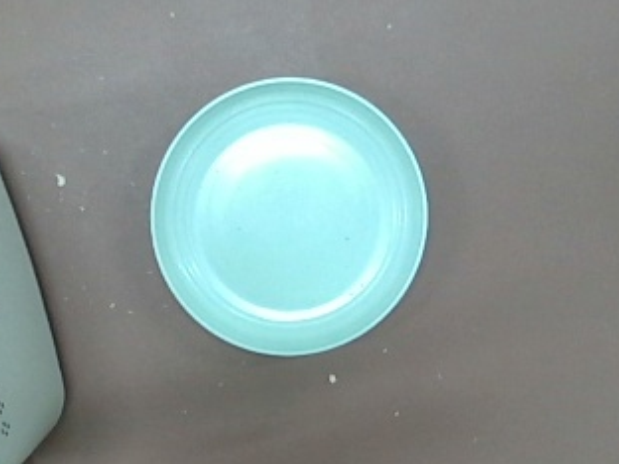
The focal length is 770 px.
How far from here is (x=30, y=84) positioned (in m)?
0.560

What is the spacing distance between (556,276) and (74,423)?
0.388 meters

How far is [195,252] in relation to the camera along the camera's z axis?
0.565 meters

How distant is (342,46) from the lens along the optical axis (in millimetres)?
574

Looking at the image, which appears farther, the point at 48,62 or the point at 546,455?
the point at 546,455

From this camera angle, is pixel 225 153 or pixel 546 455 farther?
pixel 546 455

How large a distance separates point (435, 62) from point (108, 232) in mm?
270

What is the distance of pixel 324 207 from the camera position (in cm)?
57.2

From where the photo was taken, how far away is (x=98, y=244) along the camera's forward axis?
0.570m

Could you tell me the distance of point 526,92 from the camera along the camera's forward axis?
585mm

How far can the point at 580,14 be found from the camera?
23.00 inches

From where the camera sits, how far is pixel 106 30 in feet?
1.844

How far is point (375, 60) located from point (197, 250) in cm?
18.9

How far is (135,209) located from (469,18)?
278mm

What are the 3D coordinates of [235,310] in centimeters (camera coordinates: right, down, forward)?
(-5.6, 5.9, 56.9)

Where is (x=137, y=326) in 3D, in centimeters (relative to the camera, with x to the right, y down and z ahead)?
(-13.1, 7.2, 57.5)

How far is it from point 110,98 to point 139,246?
11.0 centimetres

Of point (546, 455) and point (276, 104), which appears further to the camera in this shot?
point (546, 455)

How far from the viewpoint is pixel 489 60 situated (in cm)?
58.2

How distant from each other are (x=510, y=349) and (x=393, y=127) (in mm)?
194

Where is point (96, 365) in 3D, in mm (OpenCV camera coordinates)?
(-164, 103, 575)
